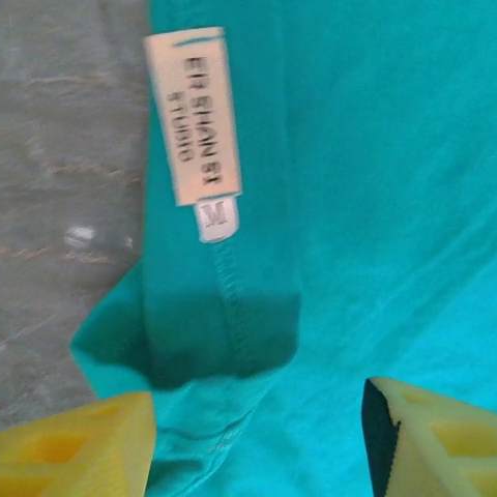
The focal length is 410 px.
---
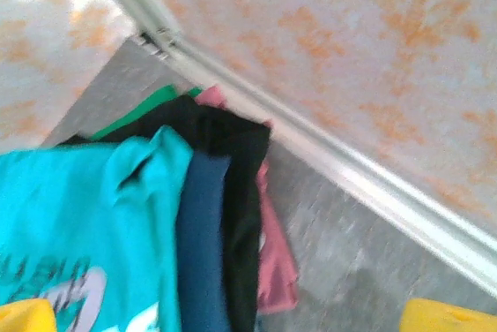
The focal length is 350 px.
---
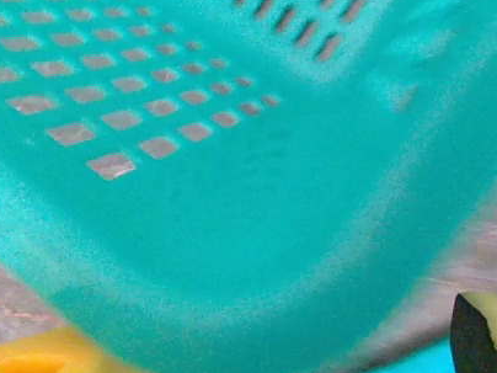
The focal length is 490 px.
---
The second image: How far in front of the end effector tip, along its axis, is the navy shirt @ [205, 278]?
Roughly 8.8 centimeters

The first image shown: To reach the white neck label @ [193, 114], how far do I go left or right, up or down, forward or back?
Left by 1.6 centimeters, up by 5.9 centimeters and forward by 3.1 centimeters

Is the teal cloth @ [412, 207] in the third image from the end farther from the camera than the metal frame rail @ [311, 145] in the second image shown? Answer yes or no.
No

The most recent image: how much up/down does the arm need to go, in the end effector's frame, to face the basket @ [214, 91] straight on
Up by 2.4 centimeters

